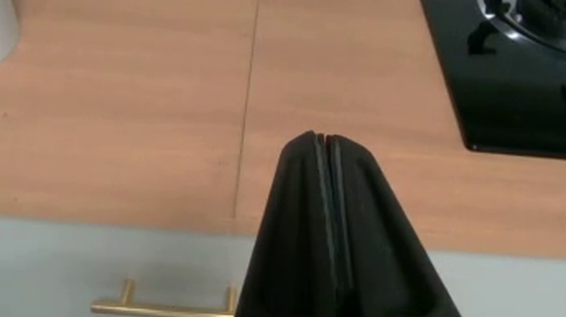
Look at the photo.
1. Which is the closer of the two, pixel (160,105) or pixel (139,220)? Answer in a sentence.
For pixel (160,105) versus pixel (139,220), closer to the camera is pixel (139,220).
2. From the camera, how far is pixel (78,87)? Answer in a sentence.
The image puts pixel (78,87) at a depth of 44.0 centimeters.
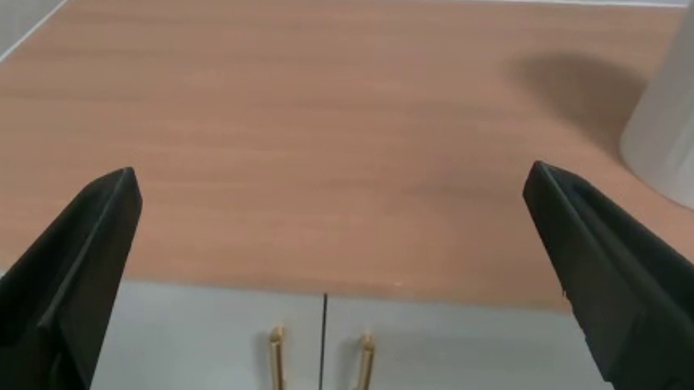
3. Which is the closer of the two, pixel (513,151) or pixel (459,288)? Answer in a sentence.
For pixel (513,151) versus pixel (459,288), closer to the camera is pixel (459,288).
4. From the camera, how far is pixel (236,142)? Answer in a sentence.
The image puts pixel (236,142) at a depth of 49.8 centimeters.
